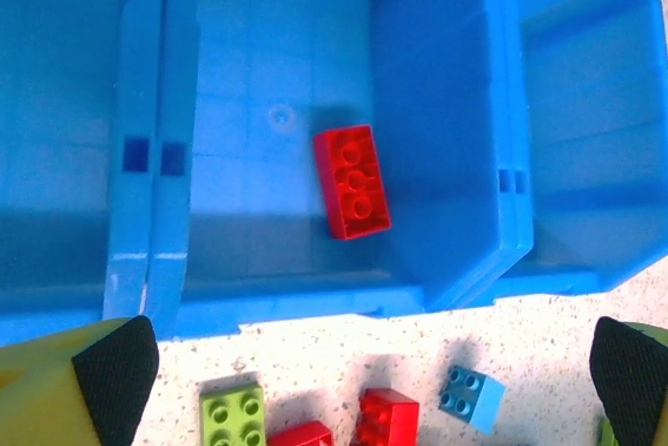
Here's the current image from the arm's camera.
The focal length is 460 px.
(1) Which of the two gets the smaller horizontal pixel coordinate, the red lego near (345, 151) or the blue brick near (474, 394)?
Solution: The red lego.
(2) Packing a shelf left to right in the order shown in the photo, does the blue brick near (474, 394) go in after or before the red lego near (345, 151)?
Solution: After.
